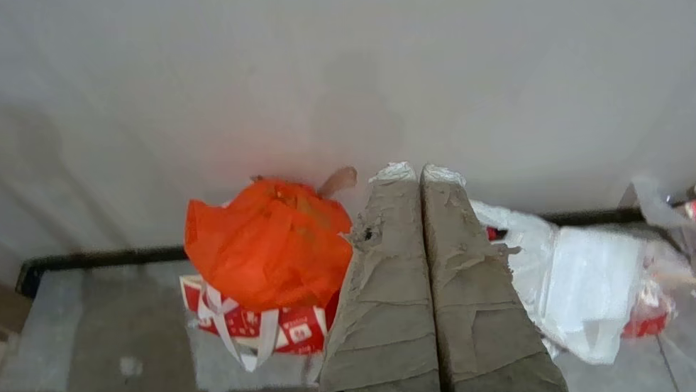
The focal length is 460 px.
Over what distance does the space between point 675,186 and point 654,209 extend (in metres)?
0.088

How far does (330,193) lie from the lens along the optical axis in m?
0.774

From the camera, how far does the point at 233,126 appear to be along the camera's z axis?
2.165 feet

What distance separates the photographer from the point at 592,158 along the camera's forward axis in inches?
28.92

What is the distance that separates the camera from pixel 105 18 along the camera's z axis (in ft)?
1.693

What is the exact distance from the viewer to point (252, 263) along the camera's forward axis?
0.623m

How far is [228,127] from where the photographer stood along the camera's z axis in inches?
26.09

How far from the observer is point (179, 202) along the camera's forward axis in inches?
32.20

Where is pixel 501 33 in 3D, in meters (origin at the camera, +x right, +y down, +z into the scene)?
(0.181, -0.191, 0.533)

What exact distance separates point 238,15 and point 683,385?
88.6 centimetres

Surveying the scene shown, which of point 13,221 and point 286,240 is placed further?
point 13,221

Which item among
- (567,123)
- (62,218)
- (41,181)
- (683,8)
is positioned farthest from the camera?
(62,218)

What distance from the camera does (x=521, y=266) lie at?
748 mm

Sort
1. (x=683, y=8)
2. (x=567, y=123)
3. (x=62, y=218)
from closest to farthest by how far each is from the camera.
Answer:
1. (x=683, y=8)
2. (x=567, y=123)
3. (x=62, y=218)

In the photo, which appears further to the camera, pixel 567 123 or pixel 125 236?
pixel 125 236

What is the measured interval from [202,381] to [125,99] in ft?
1.674

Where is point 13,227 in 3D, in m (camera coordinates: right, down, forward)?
(-0.613, 0.059, 0.876)

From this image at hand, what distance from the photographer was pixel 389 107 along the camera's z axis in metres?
0.634

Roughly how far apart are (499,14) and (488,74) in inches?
3.50

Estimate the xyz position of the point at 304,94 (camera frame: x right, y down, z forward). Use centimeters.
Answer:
(-5.8, -13.3, 61.2)

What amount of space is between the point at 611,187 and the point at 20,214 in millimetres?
1060

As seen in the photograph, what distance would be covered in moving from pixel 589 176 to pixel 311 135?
19.27 inches

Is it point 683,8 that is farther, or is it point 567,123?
point 567,123
